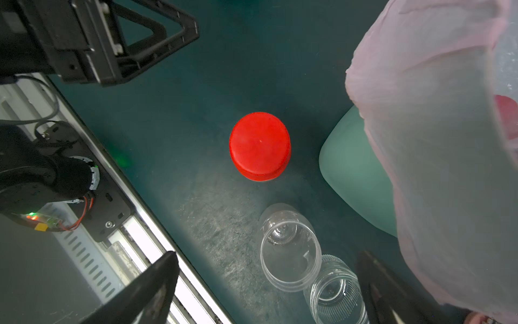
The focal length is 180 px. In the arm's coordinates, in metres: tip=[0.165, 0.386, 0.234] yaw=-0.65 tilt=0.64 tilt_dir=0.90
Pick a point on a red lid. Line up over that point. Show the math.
Red lid: at (260, 146)
Where the gripper would land: (263, 213)
Error right in the picture: about -0.004 m
Error up in the picture: about 0.078 m
Picture right, in the arm's axes = (cos(yaw), sin(yaw)) = (cos(-0.65), sin(-0.65)) = (0.796, -0.605)
Picture up, in the arm's axes = (-sin(yaw), cos(yaw)) = (0.605, 0.796)
Move = error right * picture right + error up * picture up = -0.004 * (0.796, -0.605) + 0.078 * (0.605, 0.796) = (0.044, 0.065) m
Target = tip + move = (0.165, 0.386) + (0.044, 0.065) = (0.209, 0.451) m
Distance to move = sqrt(0.044^2 + 0.065^2) = 0.078 m
Lined up to begin with (within 0.02 m)? 0.078 >= 0.02, so no
